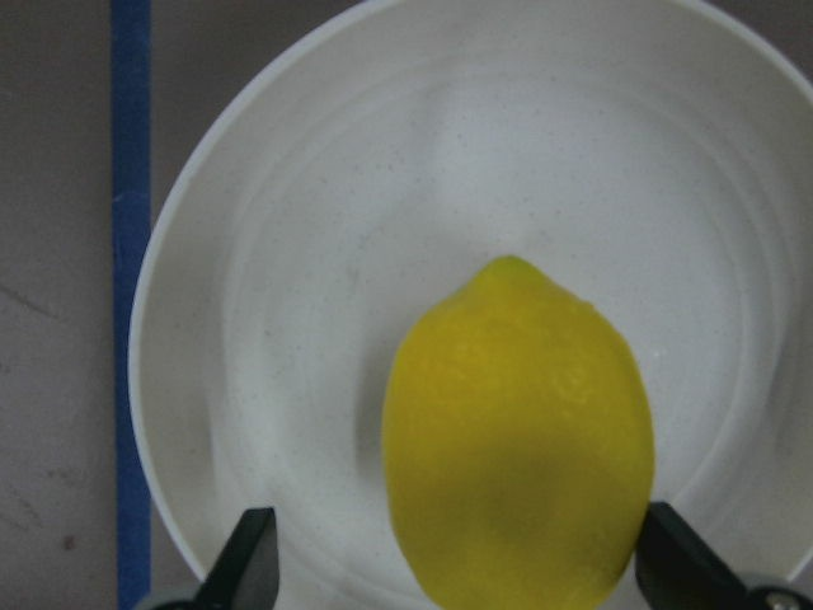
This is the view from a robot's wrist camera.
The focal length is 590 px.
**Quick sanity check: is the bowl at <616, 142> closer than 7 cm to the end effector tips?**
No

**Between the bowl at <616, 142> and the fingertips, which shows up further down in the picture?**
The fingertips are further down in the picture.

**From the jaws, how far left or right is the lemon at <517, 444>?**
Approximately 1.0 cm right.

